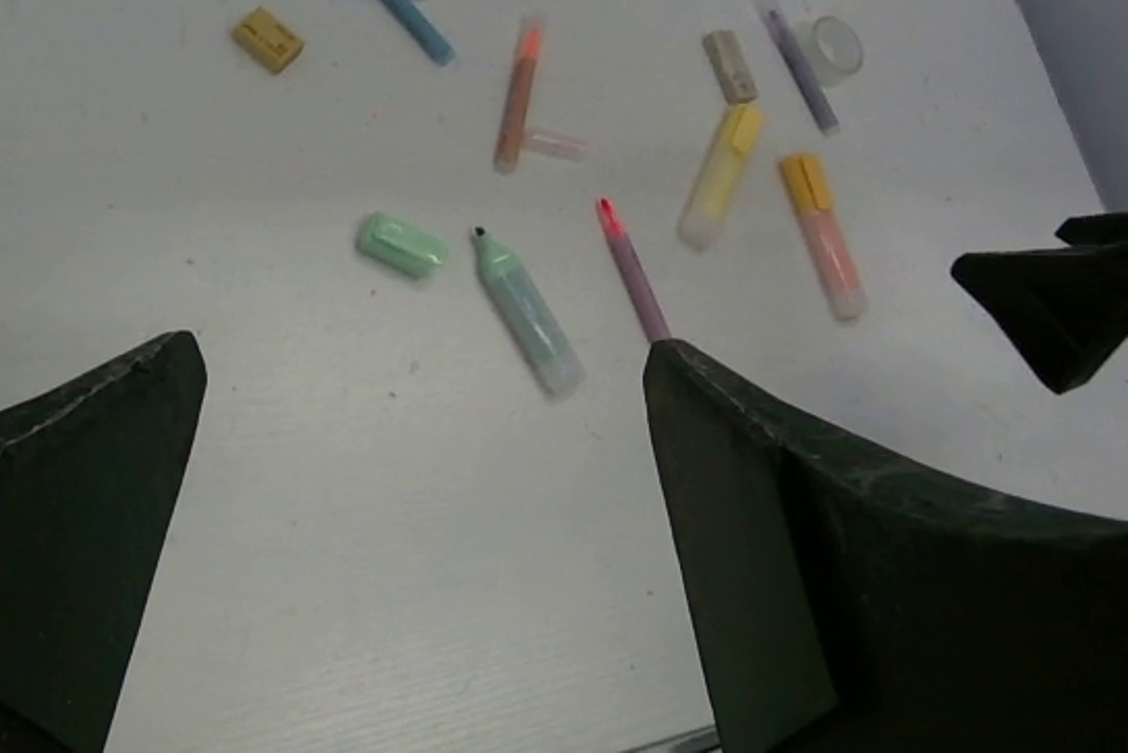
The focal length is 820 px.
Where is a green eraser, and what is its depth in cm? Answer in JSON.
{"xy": [388, 239], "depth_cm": 43.3}
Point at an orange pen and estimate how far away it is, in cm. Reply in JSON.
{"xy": [531, 32], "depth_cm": 52.8}
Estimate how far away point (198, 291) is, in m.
0.404
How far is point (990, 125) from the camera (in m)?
0.676
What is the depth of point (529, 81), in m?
0.510
